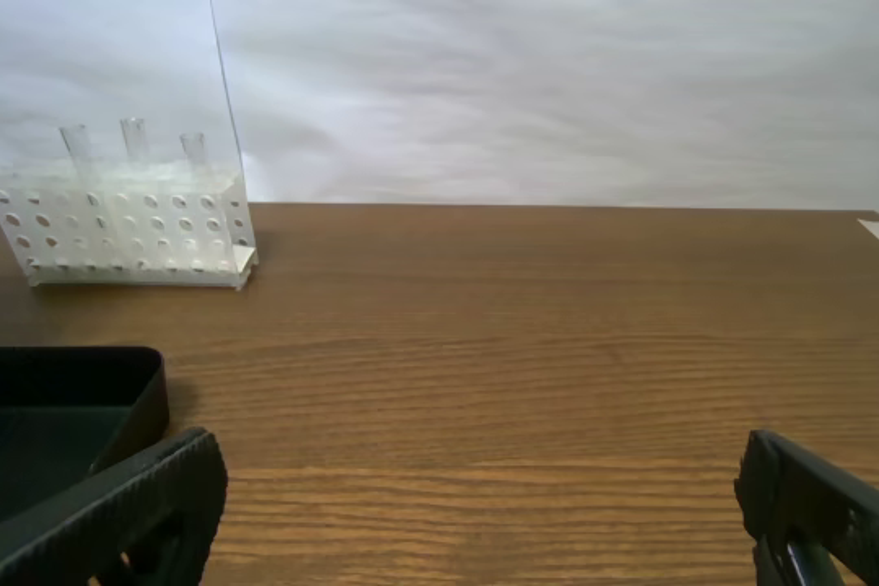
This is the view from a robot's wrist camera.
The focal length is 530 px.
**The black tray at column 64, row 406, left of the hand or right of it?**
Easy: left.

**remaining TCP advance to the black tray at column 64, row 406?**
The black tray at column 64, row 406: 14.8 cm.

